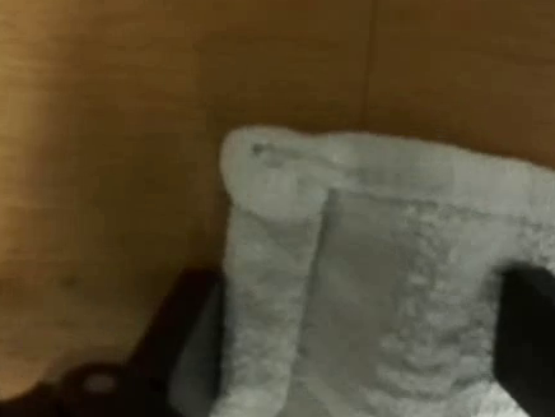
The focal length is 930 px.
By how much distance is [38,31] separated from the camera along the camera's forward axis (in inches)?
5.65

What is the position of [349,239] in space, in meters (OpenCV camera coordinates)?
(0.012, 0.005, 0.159)

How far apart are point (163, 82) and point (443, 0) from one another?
47 mm

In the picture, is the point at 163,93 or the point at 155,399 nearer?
the point at 155,399

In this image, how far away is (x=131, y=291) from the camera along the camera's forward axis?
15.9 centimetres

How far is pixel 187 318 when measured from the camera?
0.142m

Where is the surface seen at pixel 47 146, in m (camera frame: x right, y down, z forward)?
(-0.038, -0.010, 0.149)

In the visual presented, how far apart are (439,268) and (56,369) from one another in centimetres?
6.9

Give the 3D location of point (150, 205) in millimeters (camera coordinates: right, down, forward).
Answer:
(-21, 0, 155)

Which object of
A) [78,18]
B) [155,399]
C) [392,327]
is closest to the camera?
[155,399]

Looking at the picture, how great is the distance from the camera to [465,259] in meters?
0.164

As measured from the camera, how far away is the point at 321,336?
16.3 centimetres

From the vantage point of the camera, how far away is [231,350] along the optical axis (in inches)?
6.34

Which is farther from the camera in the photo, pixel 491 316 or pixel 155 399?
pixel 491 316

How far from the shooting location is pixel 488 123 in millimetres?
159

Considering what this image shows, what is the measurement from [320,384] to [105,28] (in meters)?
0.072

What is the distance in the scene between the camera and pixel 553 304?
0.151 metres

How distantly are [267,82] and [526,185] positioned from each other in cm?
4.8

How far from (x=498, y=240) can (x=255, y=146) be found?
46mm

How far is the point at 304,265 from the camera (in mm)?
159

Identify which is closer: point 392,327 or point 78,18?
point 78,18

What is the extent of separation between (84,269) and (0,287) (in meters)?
0.015

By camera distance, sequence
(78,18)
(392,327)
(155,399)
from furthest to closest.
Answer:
(392,327) > (78,18) > (155,399)
